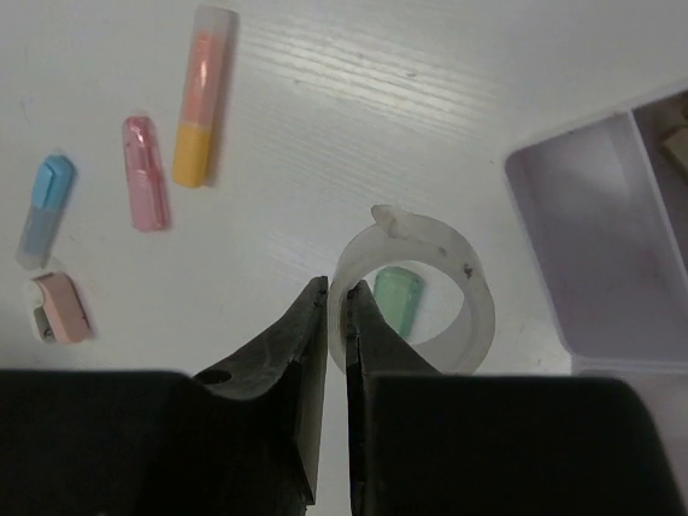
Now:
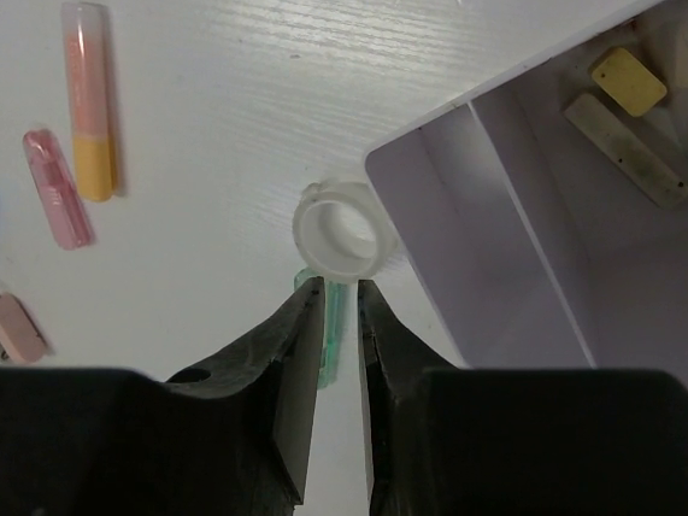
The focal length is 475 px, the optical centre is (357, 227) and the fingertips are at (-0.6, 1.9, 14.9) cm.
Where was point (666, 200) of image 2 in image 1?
out of view
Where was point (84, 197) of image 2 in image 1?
[176, 182]
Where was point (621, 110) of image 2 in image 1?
out of view
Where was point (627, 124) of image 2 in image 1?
out of view
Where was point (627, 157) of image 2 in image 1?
out of view
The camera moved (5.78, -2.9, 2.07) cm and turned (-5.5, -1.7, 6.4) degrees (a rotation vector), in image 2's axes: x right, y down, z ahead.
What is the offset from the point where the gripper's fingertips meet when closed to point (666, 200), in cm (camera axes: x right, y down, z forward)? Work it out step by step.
Match in image 1: out of view, so can't triangulate
Depth ≈ 17.4 cm
Right of the camera ≈ 11.5 cm
Down from the camera ≈ -1.0 cm
Offset = (right, down, depth) − fingertips = (11.5, -1.0, 17.4) − (-0.6, 1.9, 14.9) = (12.1, -2.9, 2.5) cm
Between the fingers? no
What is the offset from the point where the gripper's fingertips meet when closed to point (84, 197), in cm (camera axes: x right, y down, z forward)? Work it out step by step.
Match in image 1: (176, 182)
Lens distortion: small
Corrected for the turn = (176, 182) rotated by (5.5, 1.7, -6.4) degrees = (184, 156)
Parallax in x = 184 − 84 = 100 px
Pixels from centre = 184 − 357 = -173 px
Depth = (focal length × move right − pixels from centre × move ahead) / parallax = (475 × 5.78 − (-173) × 2.07) / 100 = (2745.5 − (-358.11)) / 100 = 3103.61 / 100 = 31.0 cm
Right of the camera ≈ -18.0 cm
Down from the camera ≈ -2.0 cm
Offset = (right, down, depth) − fingertips = (-18.0, -2.0, 31.0) − (-0.6, 1.9, 14.9) = (-17.4, -3.9, 16.1) cm
Between the fingers? no
